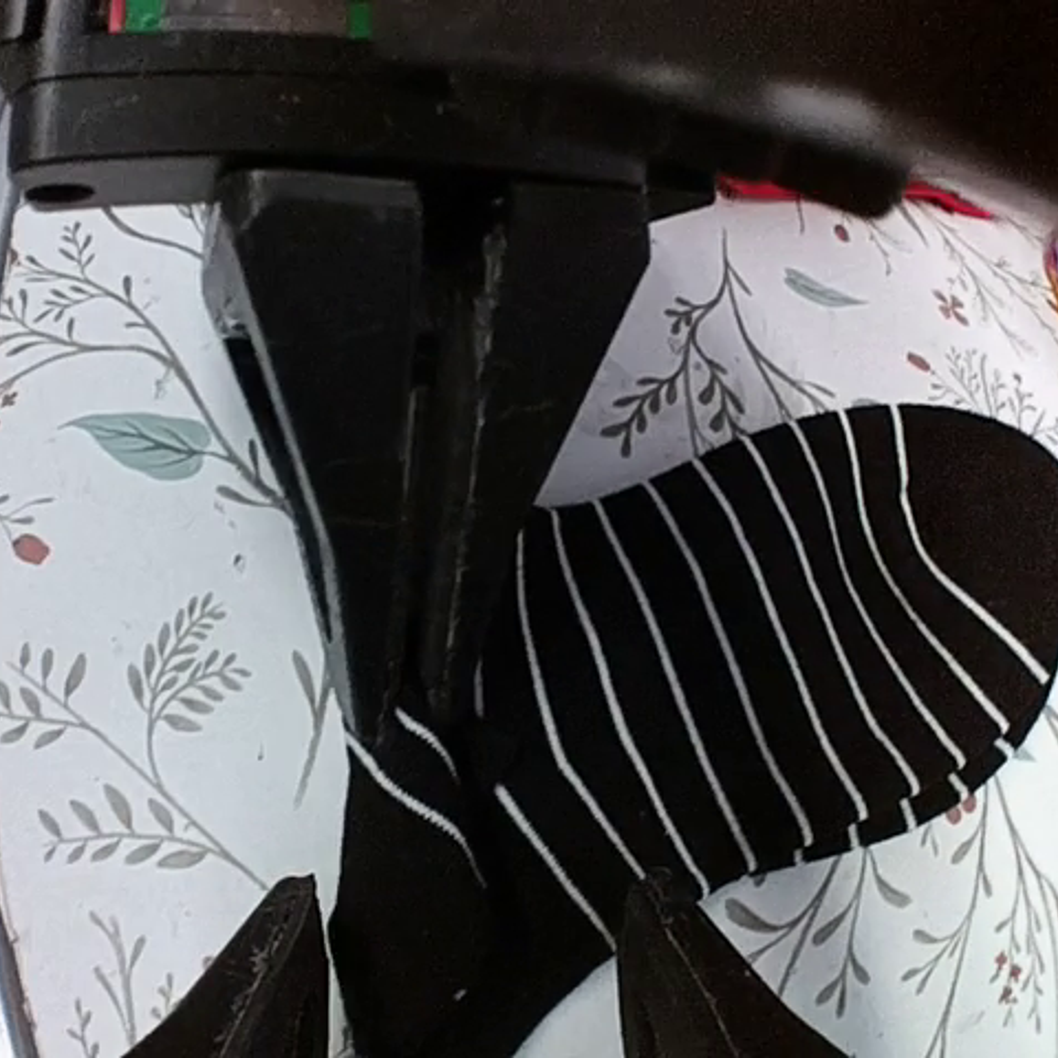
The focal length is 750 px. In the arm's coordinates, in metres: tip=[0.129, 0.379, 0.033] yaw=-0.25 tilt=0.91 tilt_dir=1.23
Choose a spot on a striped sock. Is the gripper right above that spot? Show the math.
Striped sock: at (792, 620)
Going straight down, the gripper lands at: (472, 907)
Error right in the picture ≈ 0.066 m
Error up in the picture ≈ 0.048 m
Picture right, in the arm's axes = (cos(yaw), sin(yaw)) = (cos(-0.25), sin(-0.25)) = (0.969, -0.247)
Picture up, in the arm's axes = (-sin(yaw), cos(yaw)) = (0.247, 0.969)
Move = error right * picture right + error up * picture up = 0.066 * (0.969, -0.247) + 0.048 * (0.247, 0.969) = (0.076, 0.030) m
New position = tip + move = (0.129, 0.379) + (0.076, 0.030) = (0.205, 0.409) m
Distance to move = sqrt(0.076^2 + 0.030^2) = 0.082 m
Lined up (within 0.02 m)? 0.082 >= 0.02, so no
